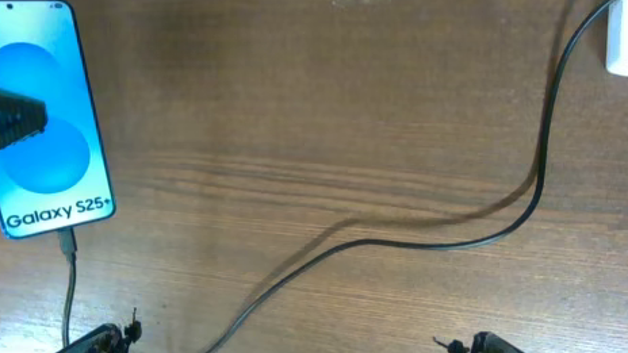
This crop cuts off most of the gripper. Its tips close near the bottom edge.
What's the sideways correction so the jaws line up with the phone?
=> Left: 19.1 centimeters
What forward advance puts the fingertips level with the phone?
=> Roughly 22.8 centimeters
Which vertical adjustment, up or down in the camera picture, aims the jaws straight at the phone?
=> Up
